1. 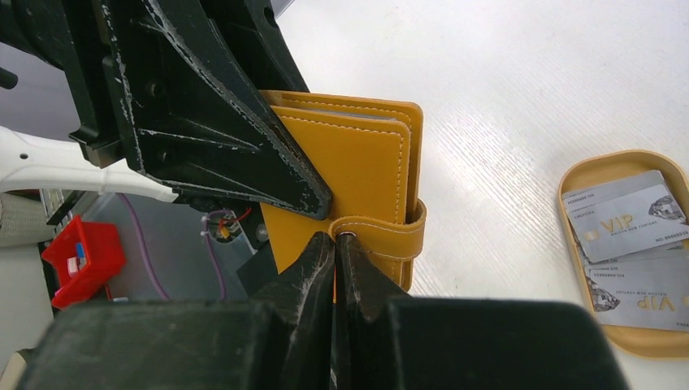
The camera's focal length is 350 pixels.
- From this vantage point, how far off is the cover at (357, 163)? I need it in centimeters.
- 12.8 centimetres
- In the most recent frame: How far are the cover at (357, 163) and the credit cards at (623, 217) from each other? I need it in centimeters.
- 35.1 centimetres
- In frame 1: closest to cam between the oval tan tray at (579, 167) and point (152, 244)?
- the oval tan tray at (579, 167)
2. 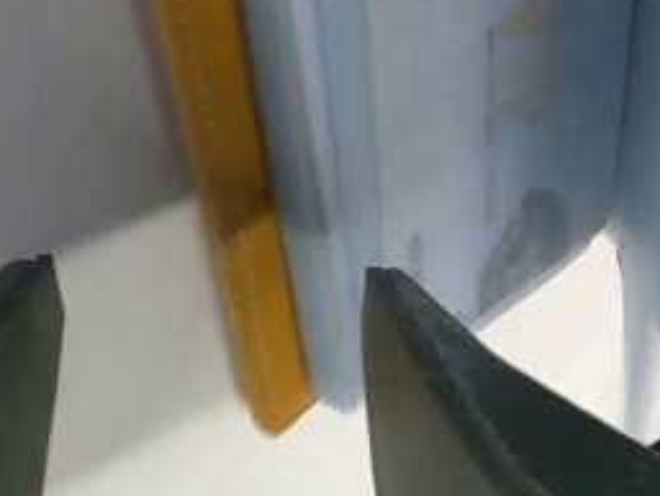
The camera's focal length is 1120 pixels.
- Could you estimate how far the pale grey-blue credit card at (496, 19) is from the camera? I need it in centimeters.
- 16.1 centimetres
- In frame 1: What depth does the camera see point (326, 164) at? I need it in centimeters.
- 13.4 centimetres
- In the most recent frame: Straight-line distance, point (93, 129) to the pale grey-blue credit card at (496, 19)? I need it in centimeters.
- 6.0 centimetres
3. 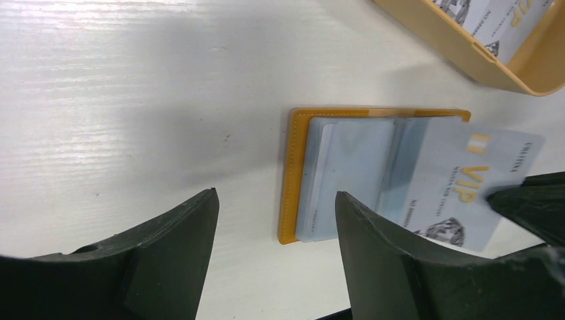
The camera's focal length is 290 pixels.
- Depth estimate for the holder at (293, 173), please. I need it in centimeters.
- 19.7 centimetres
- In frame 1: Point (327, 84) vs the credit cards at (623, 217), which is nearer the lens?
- the credit cards at (623, 217)
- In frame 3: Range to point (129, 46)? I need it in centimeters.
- 14.0 centimetres
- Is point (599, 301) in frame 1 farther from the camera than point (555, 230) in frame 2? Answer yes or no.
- yes
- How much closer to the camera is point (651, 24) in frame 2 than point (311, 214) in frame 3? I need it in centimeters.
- 3.1 centimetres
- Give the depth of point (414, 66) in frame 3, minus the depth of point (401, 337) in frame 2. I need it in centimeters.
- 9.0 centimetres
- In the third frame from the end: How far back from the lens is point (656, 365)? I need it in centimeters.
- 33.3 centimetres
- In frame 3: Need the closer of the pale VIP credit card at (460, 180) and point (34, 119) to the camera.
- point (34, 119)
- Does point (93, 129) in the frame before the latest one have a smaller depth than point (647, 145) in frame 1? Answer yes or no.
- yes
